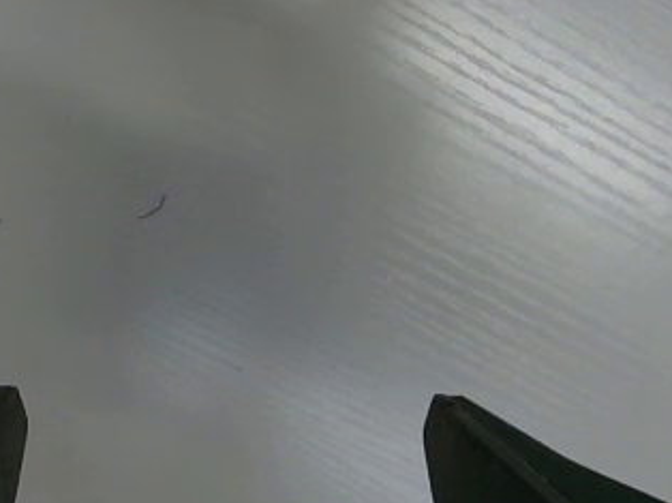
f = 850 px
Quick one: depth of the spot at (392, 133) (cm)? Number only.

24.8

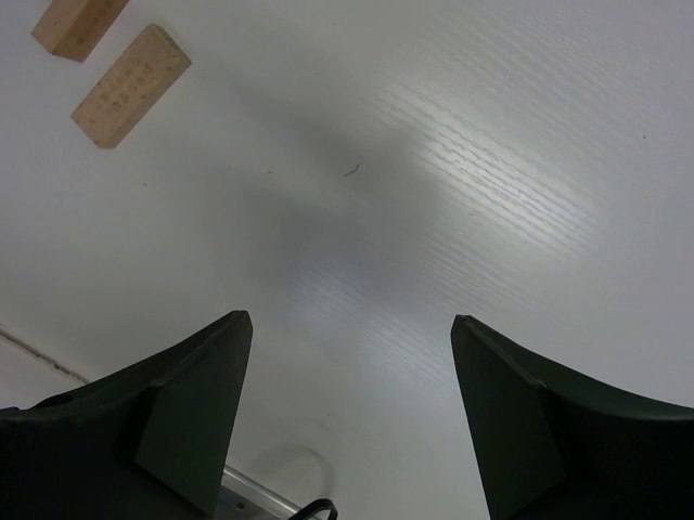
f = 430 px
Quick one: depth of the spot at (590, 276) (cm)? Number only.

25.4

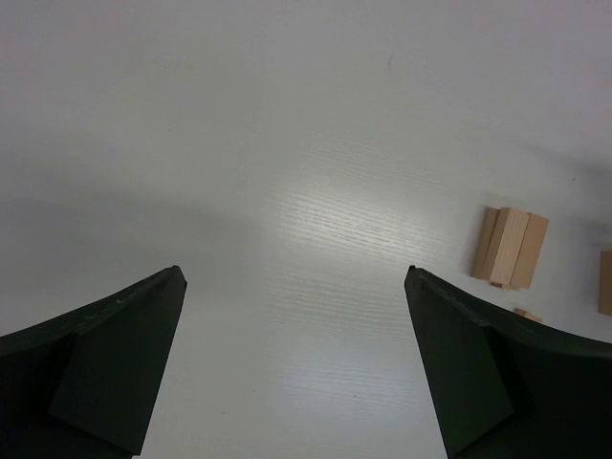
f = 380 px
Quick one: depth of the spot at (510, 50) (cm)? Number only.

38.2

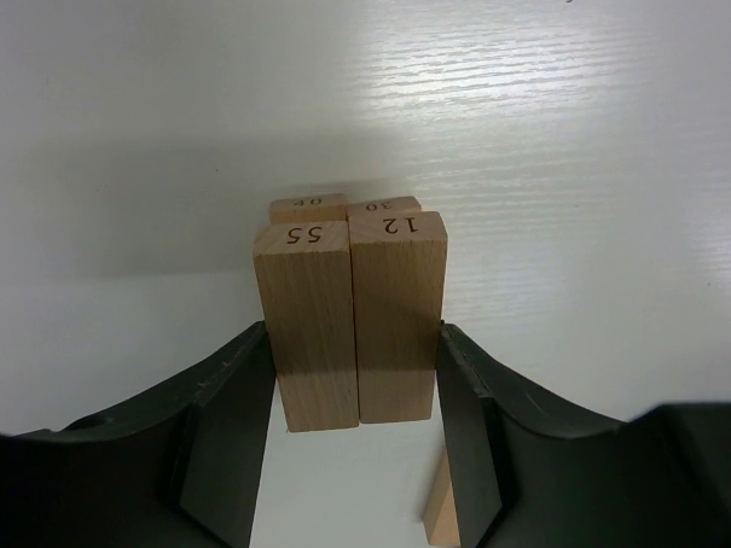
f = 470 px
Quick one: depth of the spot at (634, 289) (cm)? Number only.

19.0

